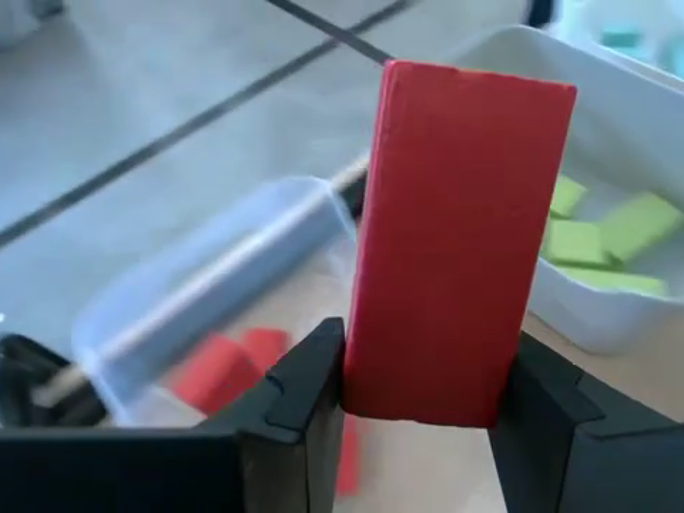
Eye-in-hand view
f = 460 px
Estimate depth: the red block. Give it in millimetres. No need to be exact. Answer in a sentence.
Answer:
It's about 75 mm away.
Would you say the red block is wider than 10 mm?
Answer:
yes
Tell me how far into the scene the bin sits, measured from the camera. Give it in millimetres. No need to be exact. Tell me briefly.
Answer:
Roughly 264 mm.
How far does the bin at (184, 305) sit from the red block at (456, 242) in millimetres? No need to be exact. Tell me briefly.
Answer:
Looks like 226 mm.
